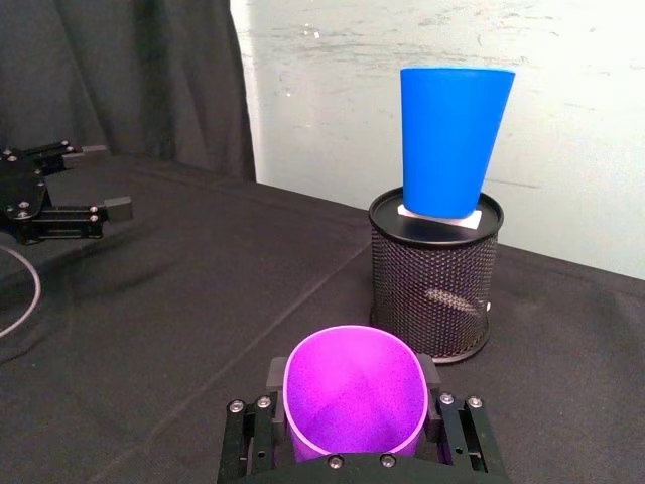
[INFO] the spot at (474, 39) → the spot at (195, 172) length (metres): 0.480
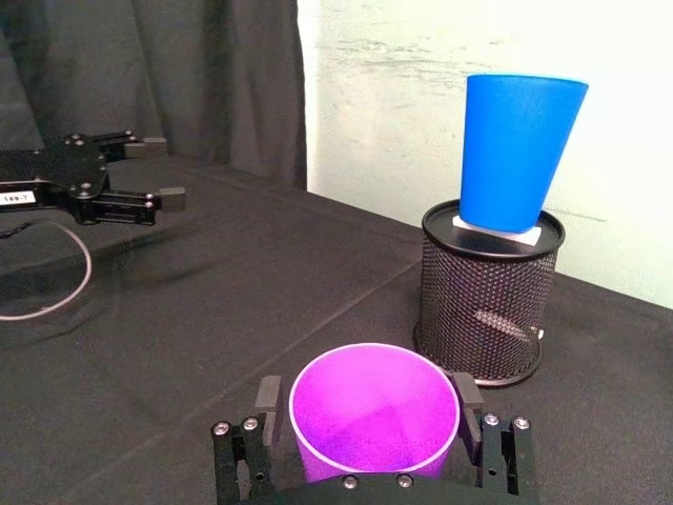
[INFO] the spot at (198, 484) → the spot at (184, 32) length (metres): 0.762
